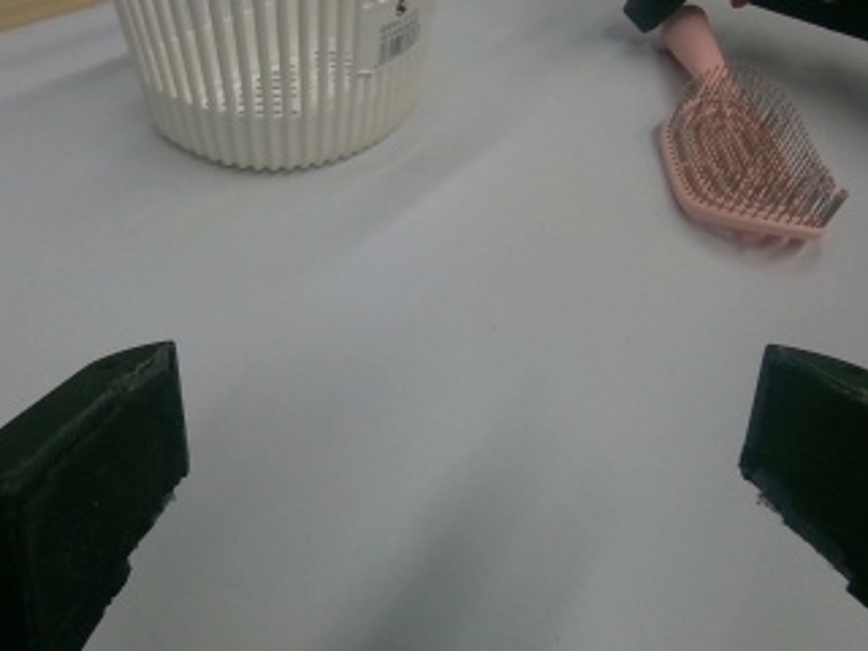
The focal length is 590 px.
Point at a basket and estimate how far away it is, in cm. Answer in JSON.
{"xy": [283, 77], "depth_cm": 24.0}
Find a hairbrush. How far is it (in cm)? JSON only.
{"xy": [750, 177], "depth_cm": 30.3}
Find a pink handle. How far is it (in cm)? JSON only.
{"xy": [684, 33], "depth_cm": 37.9}
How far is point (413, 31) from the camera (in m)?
0.27
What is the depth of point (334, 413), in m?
0.20
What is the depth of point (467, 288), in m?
0.24
